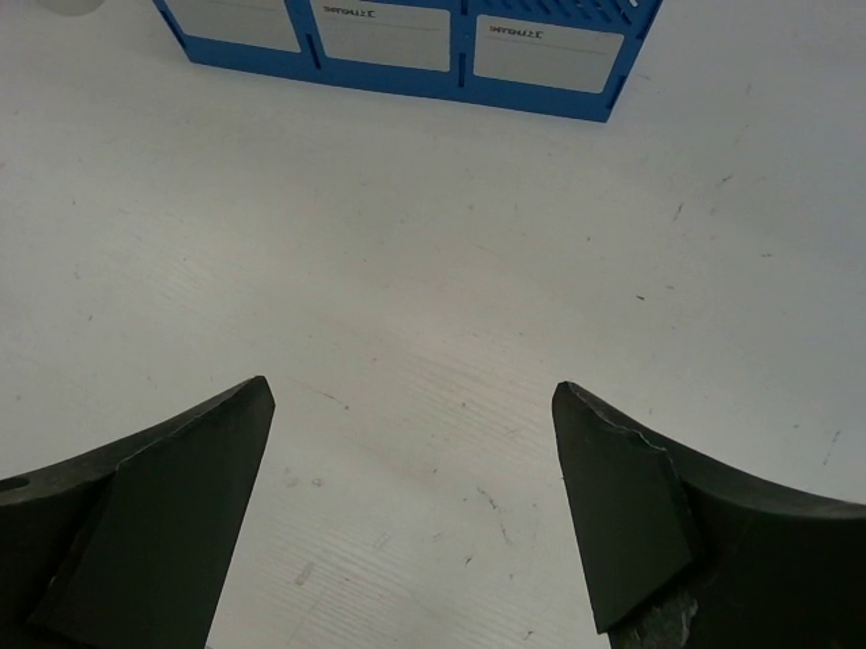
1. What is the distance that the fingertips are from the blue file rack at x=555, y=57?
Approximately 276 mm.
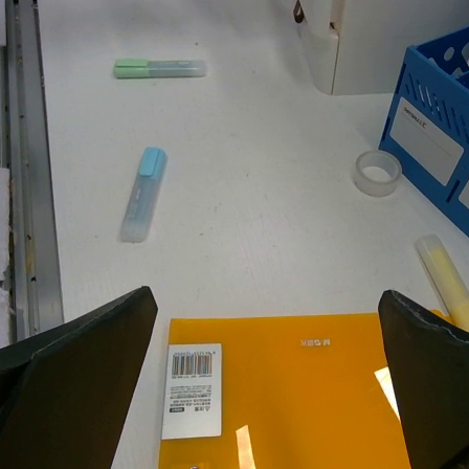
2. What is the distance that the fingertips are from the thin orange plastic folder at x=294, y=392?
Approximately 194 mm.
